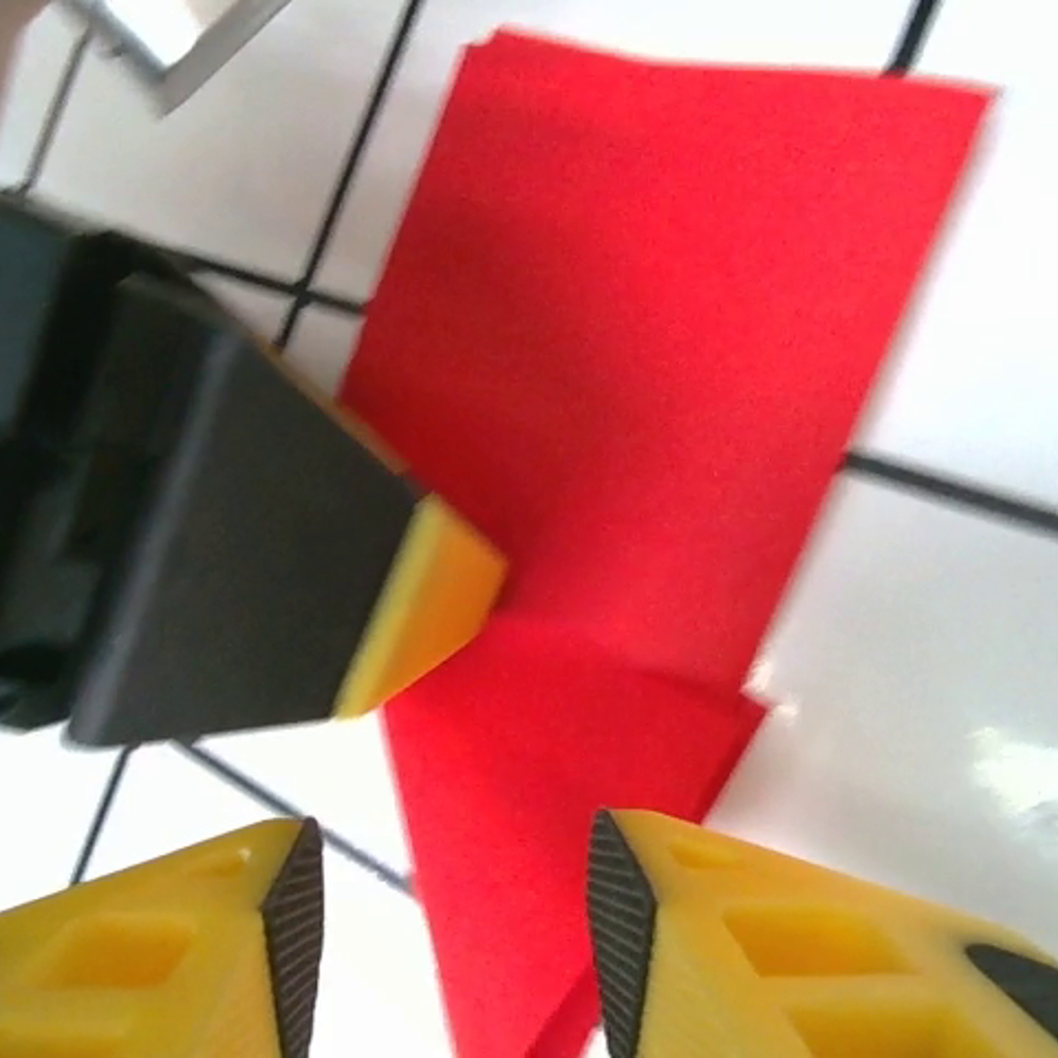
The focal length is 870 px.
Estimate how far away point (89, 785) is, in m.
0.20
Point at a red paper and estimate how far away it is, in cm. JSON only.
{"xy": [646, 285], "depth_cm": 15.6}
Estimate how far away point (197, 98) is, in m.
0.21
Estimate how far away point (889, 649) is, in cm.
13.3
